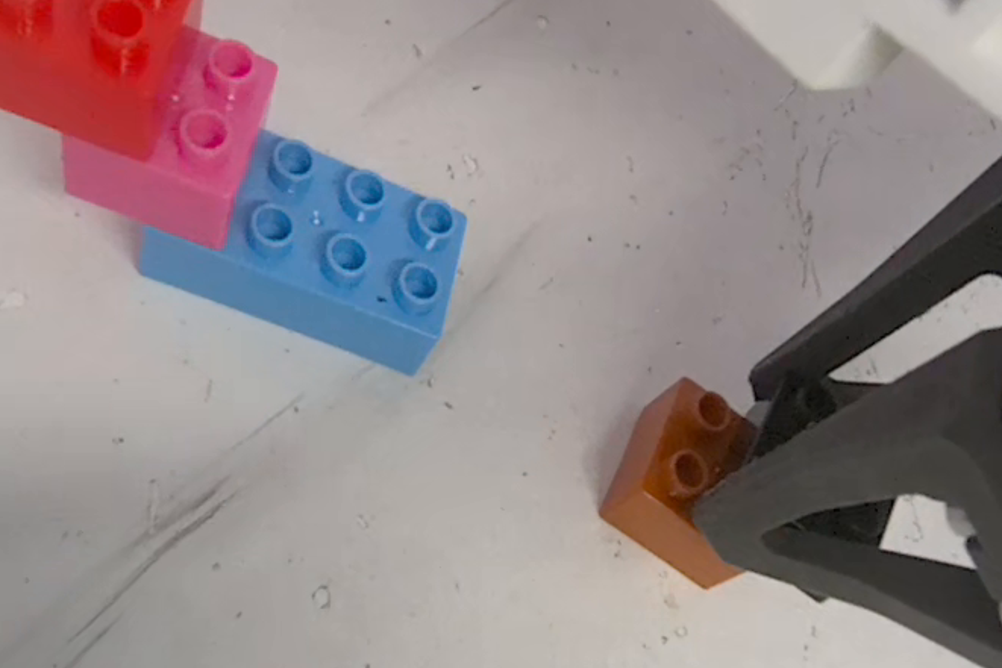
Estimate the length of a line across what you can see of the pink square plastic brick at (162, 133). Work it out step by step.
Real span ~ 3.5 cm
Opposite edges: (136, 218), (196, 30)
Apparent span = sqrt((196 - 136)**2 + (218 - 30)**2) = 197 px
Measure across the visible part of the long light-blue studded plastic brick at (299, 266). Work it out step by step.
Real span ~ 3.6 cm
Opposite edges: (278, 324), (338, 161)
Apparent span = sqrt((338 - 278)**2 + (324 - 161)**2) = 174 px
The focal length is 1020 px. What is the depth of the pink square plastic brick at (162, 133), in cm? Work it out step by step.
Depth = focal length * real span / apparent span = 1020 * 3.5 / 197 = 18.1 cm
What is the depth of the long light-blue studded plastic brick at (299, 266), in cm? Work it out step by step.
Depth = focal length * real span / apparent span = 1020 * 3.6 / 174 = 21.1 cm
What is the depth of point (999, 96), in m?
0.126
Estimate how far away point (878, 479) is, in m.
0.162
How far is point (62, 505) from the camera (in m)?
0.195
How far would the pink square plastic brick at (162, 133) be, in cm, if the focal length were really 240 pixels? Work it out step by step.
Depth = focal length * real span / apparent span = 240 * 3.5 / 197 = 4.3 cm
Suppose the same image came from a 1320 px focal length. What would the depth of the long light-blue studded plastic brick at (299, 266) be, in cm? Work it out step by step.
Depth = focal length * real span / apparent span = 1320 * 3.6 / 174 = 27.3 cm
